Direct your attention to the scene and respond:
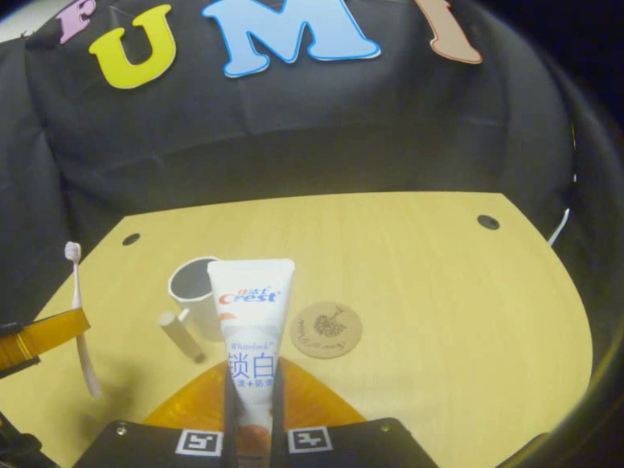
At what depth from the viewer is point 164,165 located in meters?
0.662

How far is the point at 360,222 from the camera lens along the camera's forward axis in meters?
0.531

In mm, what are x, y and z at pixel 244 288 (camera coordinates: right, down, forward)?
(-29, 27, 109)

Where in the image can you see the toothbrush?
[86,360]

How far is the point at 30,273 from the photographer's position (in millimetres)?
432

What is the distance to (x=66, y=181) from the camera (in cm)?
70.0

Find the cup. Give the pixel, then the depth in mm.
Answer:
[193,285], 297 mm

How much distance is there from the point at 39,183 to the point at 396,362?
125.7 cm

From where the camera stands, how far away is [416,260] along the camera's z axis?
41.4 centimetres

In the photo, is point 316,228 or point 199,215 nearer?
point 316,228

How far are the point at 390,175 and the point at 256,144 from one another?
34.2 cm

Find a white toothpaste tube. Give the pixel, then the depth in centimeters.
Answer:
(251, 313), 10.6 centimeters

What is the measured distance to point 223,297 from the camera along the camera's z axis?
0.106 m

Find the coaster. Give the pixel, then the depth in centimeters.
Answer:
(326,330), 30.2 centimeters

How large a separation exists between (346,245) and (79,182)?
103.1cm

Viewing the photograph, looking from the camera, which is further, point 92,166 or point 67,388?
point 92,166

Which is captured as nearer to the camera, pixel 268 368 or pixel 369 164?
pixel 268 368

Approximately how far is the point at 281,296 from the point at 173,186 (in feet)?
2.449

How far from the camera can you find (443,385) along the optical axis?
0.720 ft

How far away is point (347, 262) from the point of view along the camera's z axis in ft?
1.392

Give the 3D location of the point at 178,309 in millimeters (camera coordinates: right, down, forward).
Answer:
(-197, 129, 334)
